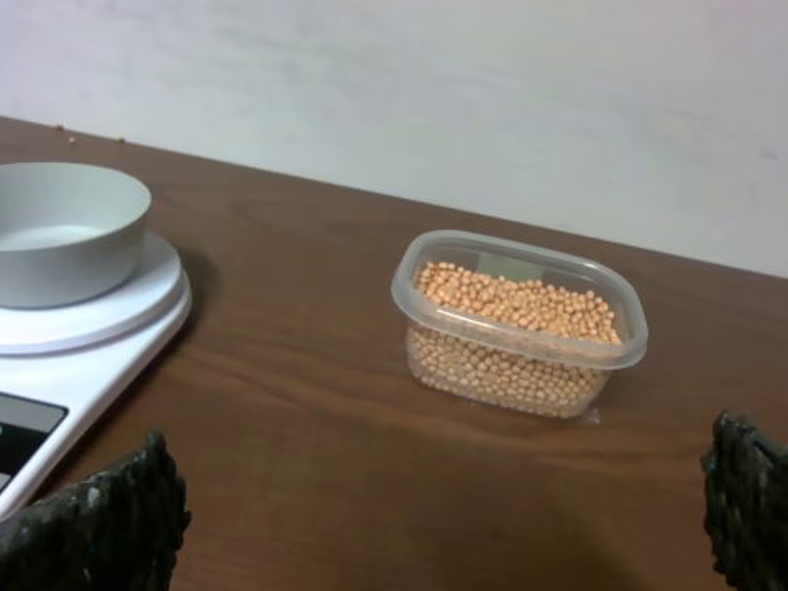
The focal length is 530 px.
Q1. Report fingertip-to-bowl at x=27, y=229 range. Use m.
A1. ~0.379 metres.

Q2. How far past the fingertips, in the pointing direction, is the white scale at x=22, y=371? Use m.
A2. ~0.162 metres.

Q3. Left or right: where is the container at x=511, y=366 relative to the jaws?
A3. Right.

Q4. What forward advance puts the fingertips level with the container at x=511, y=366? Use m.
A4. ~0.198 metres.

